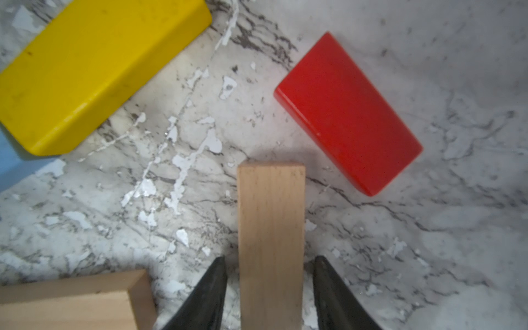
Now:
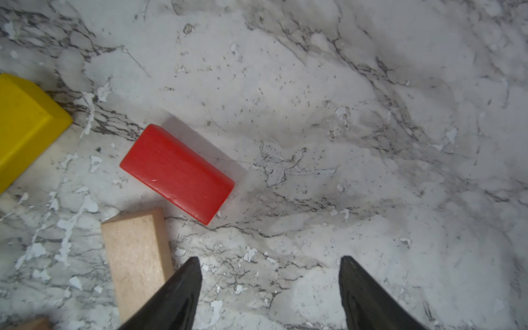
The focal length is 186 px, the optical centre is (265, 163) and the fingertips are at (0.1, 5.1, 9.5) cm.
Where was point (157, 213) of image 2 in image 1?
[302, 168]
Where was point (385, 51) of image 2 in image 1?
out of view
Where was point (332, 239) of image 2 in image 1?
[514, 252]
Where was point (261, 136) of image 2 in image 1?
[453, 83]
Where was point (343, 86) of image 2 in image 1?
out of view
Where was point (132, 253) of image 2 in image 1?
[270, 215]
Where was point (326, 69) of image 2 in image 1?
out of view
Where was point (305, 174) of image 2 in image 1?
[501, 151]
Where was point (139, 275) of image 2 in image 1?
[273, 246]
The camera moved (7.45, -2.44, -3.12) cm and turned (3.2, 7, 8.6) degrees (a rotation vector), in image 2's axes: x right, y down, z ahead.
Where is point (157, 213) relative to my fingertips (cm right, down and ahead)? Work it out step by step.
Match in image 1: (302, 168)
Lens distortion: small
With the camera's turn undone = (302, 168) rotated by (-3.2, -7, -8.6) degrees = (280, 174)
Parallax in x = 280 - 157 = 123 px
Pixels from centre = 280 - 265 = 15 px
Depth = (focal length * move right - pixels from centre * move ahead) / parallax = (186 * 7.45 - 15 * (-3.12)) / 123 = (1385.7 - (-46.8)) / 123 = 1432.5 / 123 = 11.6 cm
Right of the camera = (x - centre x) * depth / focal length = (157 - 265) * 11.6 / 186 = -6.7 cm
Down from the camera = (y - centre y) * depth / focal length = (213 - 163) * 11.6 / 186 = 3.1 cm
Offset = (right, down, depth) - fingertips = (-6.7, 3.1, 11.6) - (0.1, 5.1, 9.5) = (-6.8, -2.0, 2.1) cm
Between the fingers? no
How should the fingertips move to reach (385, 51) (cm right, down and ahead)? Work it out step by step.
Match in image 1: out of view, so can't triangulate
Depth ≈ 14.1 cm
Right of the camera ≈ 9.2 cm
Down from the camera ≈ -8.0 cm
Offset = (right, down, depth) - fingertips = (9.2, -8.0, 14.1) - (0.1, 5.1, 9.5) = (9.1, -13.1, 4.6) cm
Between the fingers? no
